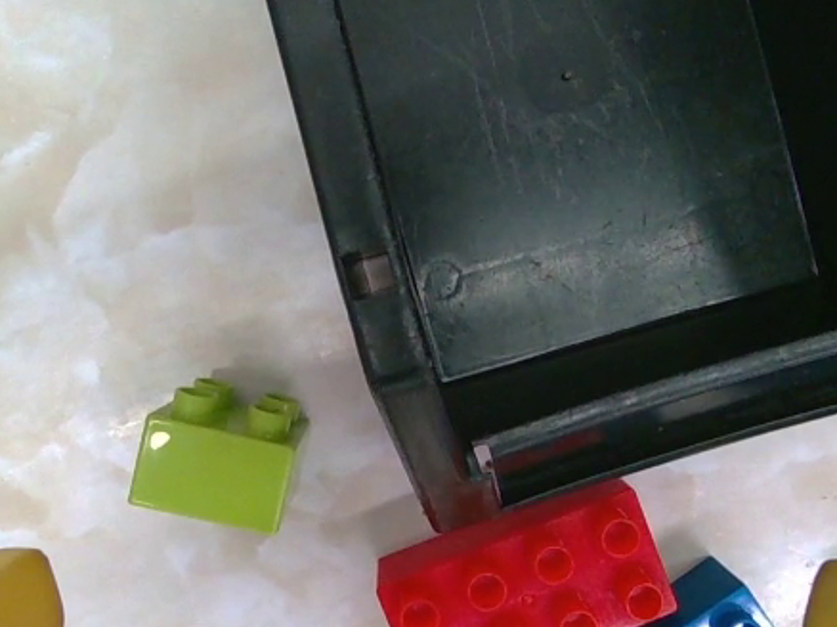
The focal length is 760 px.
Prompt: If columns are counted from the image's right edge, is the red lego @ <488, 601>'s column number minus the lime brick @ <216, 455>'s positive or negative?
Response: negative

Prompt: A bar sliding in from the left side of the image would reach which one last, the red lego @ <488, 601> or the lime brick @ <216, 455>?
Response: the red lego

